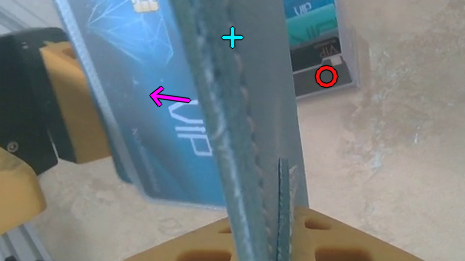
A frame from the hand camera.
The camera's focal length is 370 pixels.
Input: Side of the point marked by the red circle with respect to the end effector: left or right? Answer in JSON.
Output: {"estimate": "right"}
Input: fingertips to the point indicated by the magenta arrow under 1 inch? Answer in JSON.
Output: {"estimate": false}
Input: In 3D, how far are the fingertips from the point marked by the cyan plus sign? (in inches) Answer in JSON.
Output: {"estimate_in": 2.3}
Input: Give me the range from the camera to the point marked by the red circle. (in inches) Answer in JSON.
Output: {"estimate_in": 16.4}
